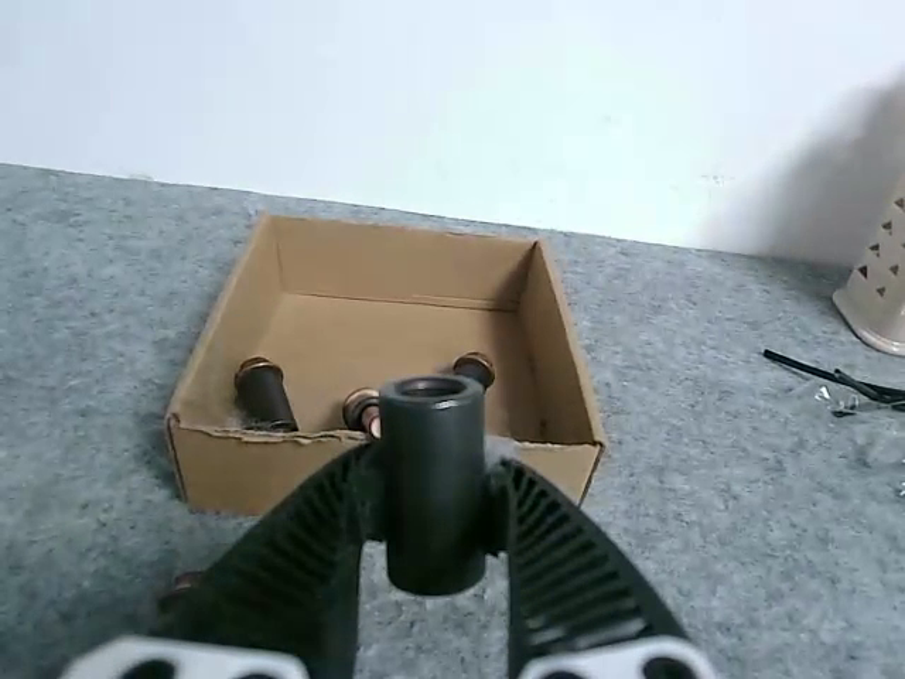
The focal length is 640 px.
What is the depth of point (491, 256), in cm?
36.3
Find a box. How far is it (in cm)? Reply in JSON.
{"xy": [241, 467], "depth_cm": 23.4}
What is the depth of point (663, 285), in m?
0.450
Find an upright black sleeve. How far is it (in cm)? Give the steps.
Pixel: (429, 423)
Edges: (385, 485), (486, 483)
Apparent size = √((486 − 385)² + (485 − 483)²) = 101 px
True size ≈ 1.9 cm
Depth = focal length × true size / apparent size = 640 × 1.9 / 101 = 12.0 cm
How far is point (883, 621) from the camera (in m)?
0.252
